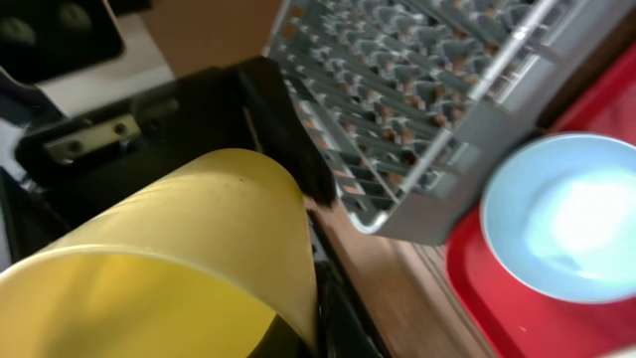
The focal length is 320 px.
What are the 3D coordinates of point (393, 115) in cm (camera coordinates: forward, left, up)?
(43.2, -10.5, 8.4)

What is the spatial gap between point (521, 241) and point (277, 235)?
0.916ft

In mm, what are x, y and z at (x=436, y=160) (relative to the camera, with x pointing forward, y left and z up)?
(282, -107, 16)

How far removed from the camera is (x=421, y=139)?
0.383 metres

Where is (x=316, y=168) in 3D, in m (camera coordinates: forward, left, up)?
(0.125, -0.001, 0.004)

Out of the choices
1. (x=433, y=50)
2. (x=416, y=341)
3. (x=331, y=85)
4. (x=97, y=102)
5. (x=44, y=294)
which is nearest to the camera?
(x=44, y=294)

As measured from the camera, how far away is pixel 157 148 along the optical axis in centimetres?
15.3

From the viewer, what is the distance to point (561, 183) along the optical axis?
27.2cm

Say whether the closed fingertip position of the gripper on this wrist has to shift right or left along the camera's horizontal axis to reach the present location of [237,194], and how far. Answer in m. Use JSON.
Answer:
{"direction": "left", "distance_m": 0.022}

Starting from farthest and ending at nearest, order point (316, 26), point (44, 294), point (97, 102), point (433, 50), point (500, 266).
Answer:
point (316, 26) → point (433, 50) → point (500, 266) → point (97, 102) → point (44, 294)

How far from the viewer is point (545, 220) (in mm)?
279

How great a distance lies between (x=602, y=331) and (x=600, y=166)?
0.409ft

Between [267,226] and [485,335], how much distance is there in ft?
0.984

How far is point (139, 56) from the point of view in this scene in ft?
0.461

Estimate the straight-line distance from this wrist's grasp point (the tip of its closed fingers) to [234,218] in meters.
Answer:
0.036

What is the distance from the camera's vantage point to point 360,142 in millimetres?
469

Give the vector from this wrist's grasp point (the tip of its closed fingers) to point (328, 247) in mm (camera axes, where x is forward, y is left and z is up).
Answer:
(439, -23, -79)

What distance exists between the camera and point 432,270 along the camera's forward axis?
367 millimetres

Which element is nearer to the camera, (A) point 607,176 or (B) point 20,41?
(B) point 20,41

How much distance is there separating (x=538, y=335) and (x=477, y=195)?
13.0 centimetres

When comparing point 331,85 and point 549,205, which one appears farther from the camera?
point 331,85

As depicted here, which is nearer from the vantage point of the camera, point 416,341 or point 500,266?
point 500,266

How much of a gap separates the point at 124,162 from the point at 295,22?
532mm

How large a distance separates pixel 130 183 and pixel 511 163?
0.278 meters

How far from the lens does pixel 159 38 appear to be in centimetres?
64.3

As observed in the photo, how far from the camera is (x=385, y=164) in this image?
43.5cm

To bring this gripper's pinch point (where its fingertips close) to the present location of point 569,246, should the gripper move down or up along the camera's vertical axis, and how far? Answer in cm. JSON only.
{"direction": "down", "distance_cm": 2.1}
